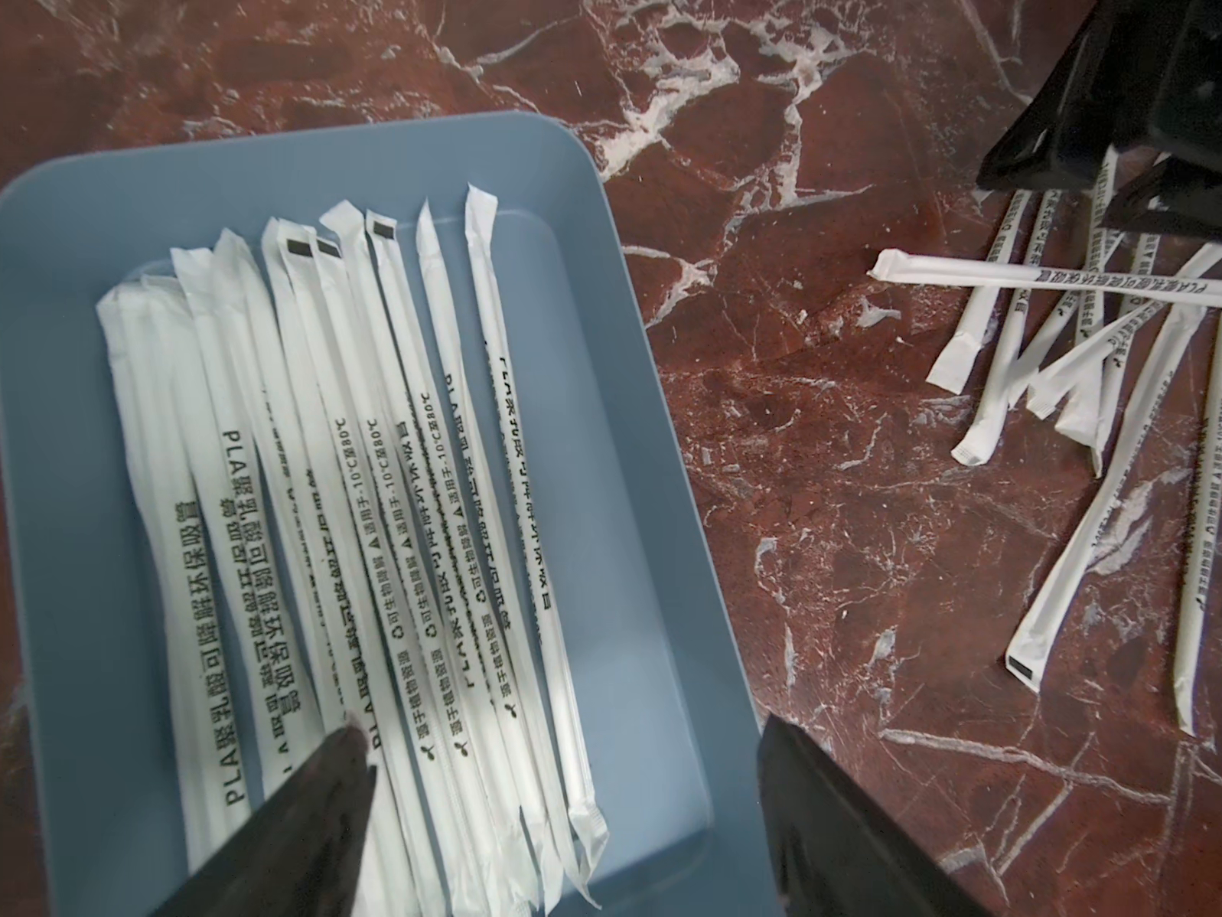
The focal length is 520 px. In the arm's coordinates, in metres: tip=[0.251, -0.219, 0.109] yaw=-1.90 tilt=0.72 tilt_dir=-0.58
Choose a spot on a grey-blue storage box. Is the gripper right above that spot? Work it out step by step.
Grey-blue storage box: at (99, 213)
Going straight down, the gripper lands at: (511, 670)
Offset right in the picture ~ -0.136 m
Offset up in the picture ~ 0.134 m
Picture right, in the arm's axes = (cos(yaw), sin(yaw)) = (cos(-1.90), sin(-1.90)) = (-0.323, -0.946)
Picture up, in the arm's axes = (-sin(yaw), cos(yaw)) = (0.946, -0.323)
Move = offset right * picture right + offset up * picture up = -0.136 * (-0.323, -0.946) + 0.134 * (0.946, -0.323) = (0.171, 0.085) m
New position = tip + move = (0.251, -0.219) + (0.171, 0.085) = (0.422, -0.134) m
Distance to move = sqrt(0.171**2 + 0.085**2) = 0.191 m
Lined up (within 0.02 m)? 0.191 >= 0.02, so no
